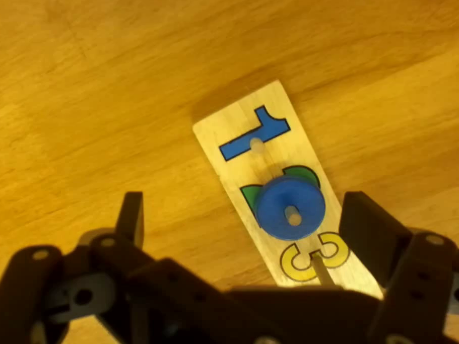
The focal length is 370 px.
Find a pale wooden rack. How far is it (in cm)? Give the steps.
Position in the image: (227, 128)
Edge pixels: (246, 229), (331, 186)
Span in pixels = sqrt((331 - 246)**2 + (229 - 186)**2) = 95 px
True span ~ 5.7 cm
Depth = focal length * true span / span in pixels = 370 * 5.7 / 95 = 22.2 cm
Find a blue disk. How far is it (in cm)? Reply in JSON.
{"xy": [278, 212], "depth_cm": 21.4}
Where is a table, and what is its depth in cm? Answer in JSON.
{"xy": [6, 82], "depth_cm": 22.3}
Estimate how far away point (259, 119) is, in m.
0.211
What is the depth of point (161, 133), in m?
0.224
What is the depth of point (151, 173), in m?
0.232
